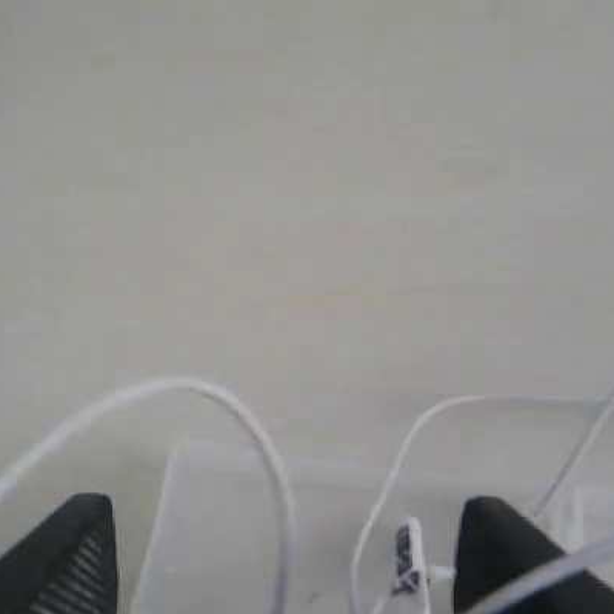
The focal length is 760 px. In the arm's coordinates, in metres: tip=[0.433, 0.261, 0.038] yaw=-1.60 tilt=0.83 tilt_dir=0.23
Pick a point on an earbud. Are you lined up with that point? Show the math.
Earbud: at (408, 573)
Spot straight below the gripper: (354, 594)
Gap right in the picture: about 0.013 m
Gap up in the picture: about 0.004 m
Picture right, in the arm's axes = (cos(yaw), sin(yaw)) = (cos(-1.60), sin(-1.60)) = (-0.029, -1.000)
Picture up, in the arm's axes = (-sin(yaw), cos(yaw)) = (1.000, -0.029)
Move = gap right * picture right + gap up * picture up = 0.013 * (-0.029, -1.000) + 0.004 * (1.000, -0.029) = (0.004, -0.013) m
Target = tip + move = (0.433, 0.261) + (0.004, -0.013) = (0.437, 0.248) m
Length of the move = sqrt(0.004^2 + (-0.013)^2) = 0.014 m
Lined up (within 0.02 m)? 0.014 < 0.02, so yes
